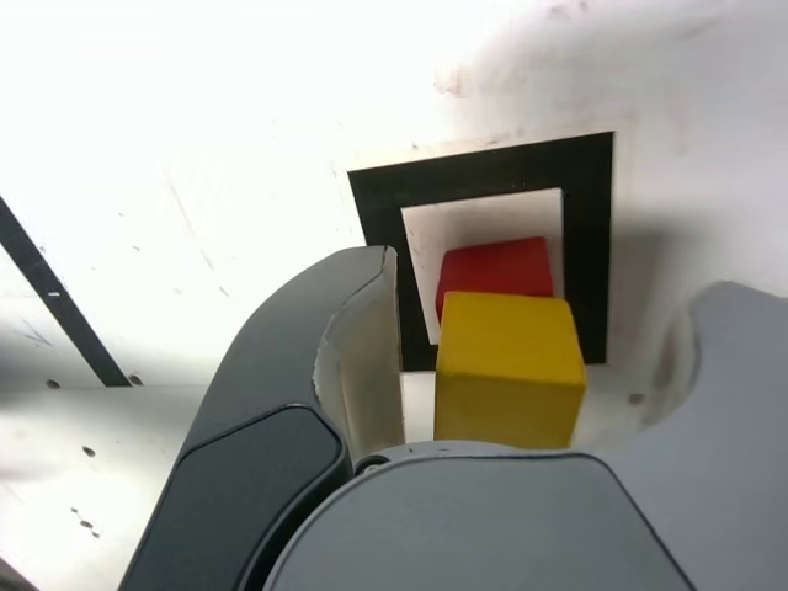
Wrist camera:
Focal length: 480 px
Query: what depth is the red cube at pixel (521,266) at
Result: 17.5 cm.
